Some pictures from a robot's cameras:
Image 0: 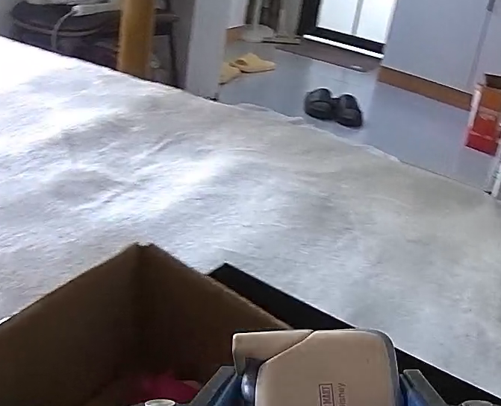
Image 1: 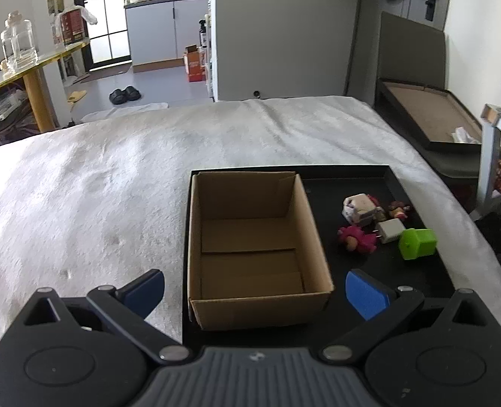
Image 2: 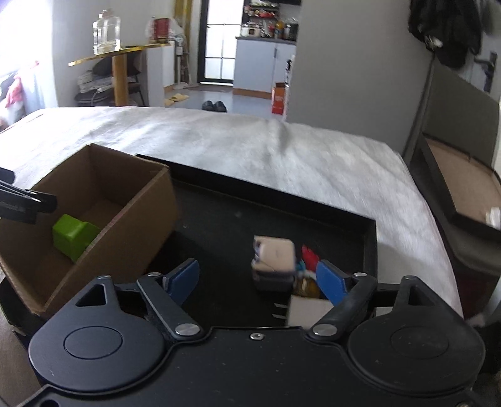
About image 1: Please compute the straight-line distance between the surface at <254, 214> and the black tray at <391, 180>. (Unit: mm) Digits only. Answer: 290
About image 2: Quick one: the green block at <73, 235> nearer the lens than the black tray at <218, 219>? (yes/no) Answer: Yes.
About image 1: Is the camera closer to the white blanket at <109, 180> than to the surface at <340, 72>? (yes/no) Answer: Yes.
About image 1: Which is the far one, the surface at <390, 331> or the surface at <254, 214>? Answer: surface at <254, 214>
